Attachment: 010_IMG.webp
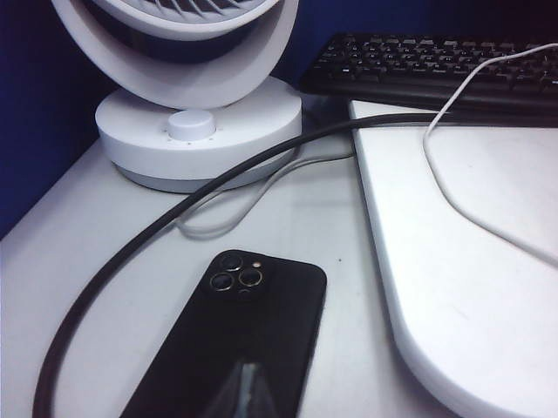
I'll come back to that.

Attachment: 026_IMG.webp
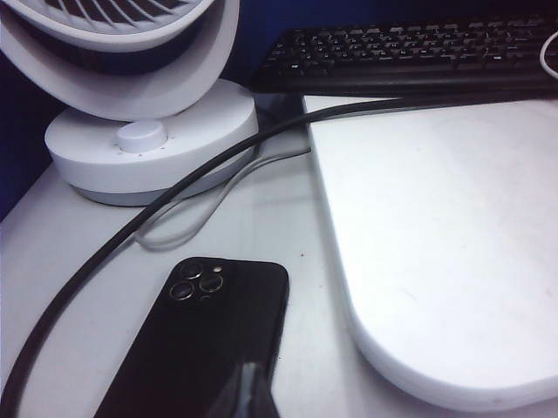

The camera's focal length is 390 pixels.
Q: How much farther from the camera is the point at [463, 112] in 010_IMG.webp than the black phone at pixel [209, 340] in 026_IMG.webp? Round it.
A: 5 in
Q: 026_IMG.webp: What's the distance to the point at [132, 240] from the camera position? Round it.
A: About 12 in
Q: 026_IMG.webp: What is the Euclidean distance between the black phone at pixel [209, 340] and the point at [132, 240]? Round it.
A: About 5 in
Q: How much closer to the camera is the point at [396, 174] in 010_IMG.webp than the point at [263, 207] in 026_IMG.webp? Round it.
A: 2 in
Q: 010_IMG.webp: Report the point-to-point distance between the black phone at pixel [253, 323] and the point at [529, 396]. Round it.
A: About 5 in
